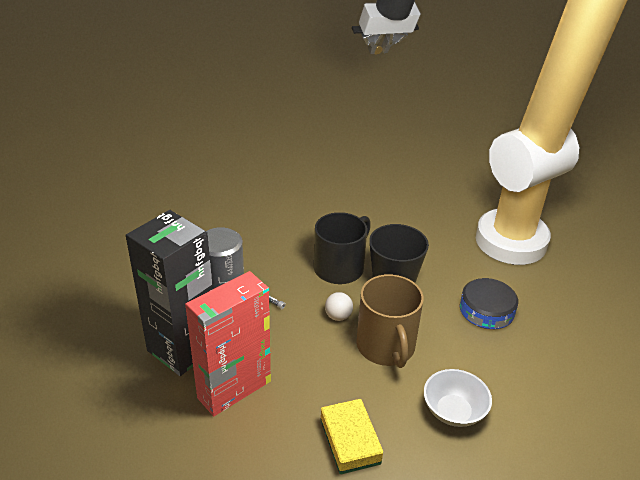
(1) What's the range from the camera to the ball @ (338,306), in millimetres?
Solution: about 1032 millimeters
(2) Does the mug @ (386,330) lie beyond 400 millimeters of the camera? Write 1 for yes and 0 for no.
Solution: 1
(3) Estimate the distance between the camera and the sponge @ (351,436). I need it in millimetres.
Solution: about 866 millimeters
